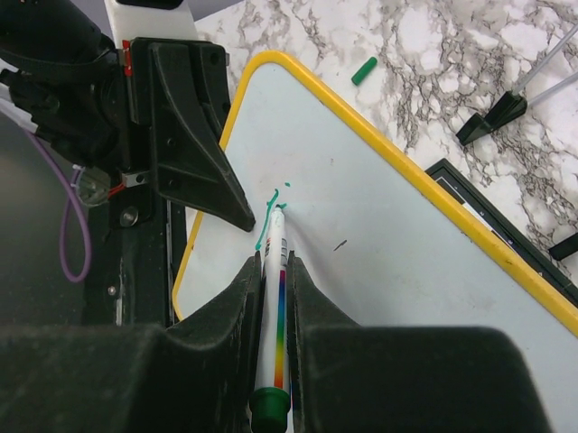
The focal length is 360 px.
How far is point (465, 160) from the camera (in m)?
0.379
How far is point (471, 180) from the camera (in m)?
0.369
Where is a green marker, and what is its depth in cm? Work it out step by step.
Location: (359, 76)
Opposite edges: (353, 83), (375, 58)
Apparent size = √((375 − 353)² + (83 − 58)²) = 33 px
Physical size ≈ 4.3 cm
Distance = focal length × physical size ÷ apparent size = 360 × 4.3 ÷ 33 = 46.9 cm
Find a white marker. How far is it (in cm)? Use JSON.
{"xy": [269, 401], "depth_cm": 8.6}
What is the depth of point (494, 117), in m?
0.363
